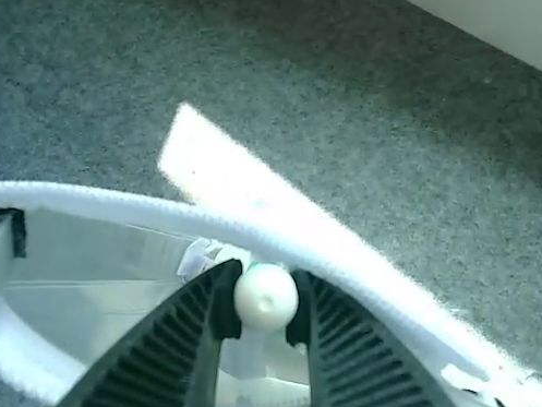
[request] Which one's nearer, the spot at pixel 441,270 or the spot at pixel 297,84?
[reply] The spot at pixel 441,270.
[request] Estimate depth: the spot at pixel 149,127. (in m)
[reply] 0.379 m.
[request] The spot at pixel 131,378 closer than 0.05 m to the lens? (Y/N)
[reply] N.
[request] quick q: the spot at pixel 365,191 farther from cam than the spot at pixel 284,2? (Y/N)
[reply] N.
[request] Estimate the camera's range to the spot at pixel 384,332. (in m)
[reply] 0.099 m.
